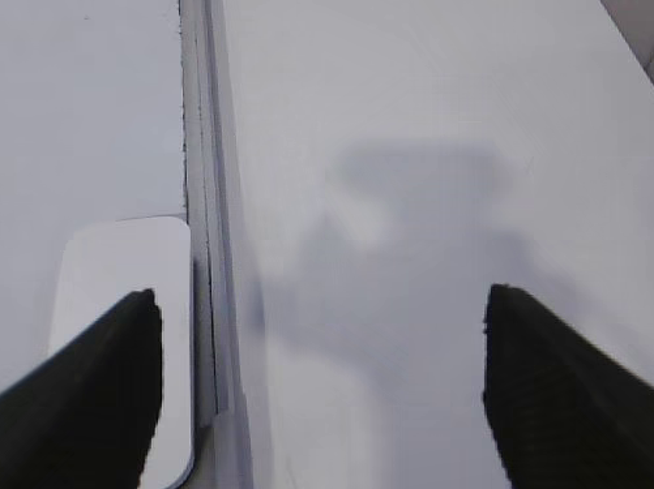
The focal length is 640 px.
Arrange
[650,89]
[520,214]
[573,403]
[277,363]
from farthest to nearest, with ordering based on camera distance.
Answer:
[650,89] → [520,214] → [277,363] → [573,403]

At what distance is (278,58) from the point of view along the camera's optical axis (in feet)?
1.457

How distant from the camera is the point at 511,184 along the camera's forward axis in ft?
1.259

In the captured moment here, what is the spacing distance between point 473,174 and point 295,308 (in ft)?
0.455

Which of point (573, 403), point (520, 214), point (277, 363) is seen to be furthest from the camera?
point (520, 214)

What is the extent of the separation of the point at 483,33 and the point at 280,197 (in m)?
0.205

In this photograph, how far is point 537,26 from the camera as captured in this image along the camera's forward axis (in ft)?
1.509

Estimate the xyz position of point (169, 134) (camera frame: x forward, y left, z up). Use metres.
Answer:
(0.393, 0.098, 0.068)

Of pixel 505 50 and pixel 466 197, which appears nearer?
pixel 466 197

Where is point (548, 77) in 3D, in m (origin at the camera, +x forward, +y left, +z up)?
(0.432, -0.152, 0.114)

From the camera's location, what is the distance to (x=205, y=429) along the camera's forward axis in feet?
0.969

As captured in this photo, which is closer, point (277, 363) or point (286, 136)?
point (277, 363)

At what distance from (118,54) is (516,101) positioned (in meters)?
0.273

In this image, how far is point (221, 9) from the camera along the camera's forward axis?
18.61 inches

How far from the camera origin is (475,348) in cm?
32.9

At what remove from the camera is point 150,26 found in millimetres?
450

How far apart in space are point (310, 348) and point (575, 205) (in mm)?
177

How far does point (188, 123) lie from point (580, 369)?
34.5cm

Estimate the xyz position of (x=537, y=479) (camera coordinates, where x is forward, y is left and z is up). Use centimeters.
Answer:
(10.0, -3.2, -3.5)

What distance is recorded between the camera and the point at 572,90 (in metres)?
0.425

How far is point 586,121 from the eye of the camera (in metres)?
0.410

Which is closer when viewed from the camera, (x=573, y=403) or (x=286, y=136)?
(x=573, y=403)

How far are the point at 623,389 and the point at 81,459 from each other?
71 mm
